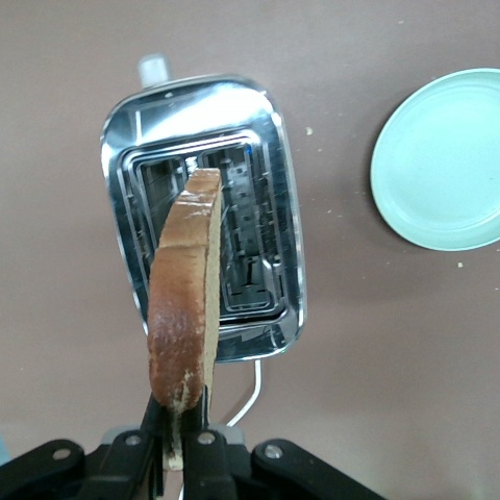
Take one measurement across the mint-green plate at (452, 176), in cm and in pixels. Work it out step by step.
True size ≈ 19.7 cm
Opposite edges: (452, 74), (452, 250)
Apparent size = 250 - 74 = 176 px
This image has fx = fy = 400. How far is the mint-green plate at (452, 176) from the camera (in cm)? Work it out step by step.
Depth = focal length · true size / apparent size = 400 · 19.7 / 176 = 44.8 cm
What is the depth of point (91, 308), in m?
0.582
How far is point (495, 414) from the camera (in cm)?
56.0
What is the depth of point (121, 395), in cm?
62.4
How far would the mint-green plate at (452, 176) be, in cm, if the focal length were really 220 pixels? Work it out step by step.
Depth = focal length · true size / apparent size = 220 · 19.7 / 176 = 24.6 cm
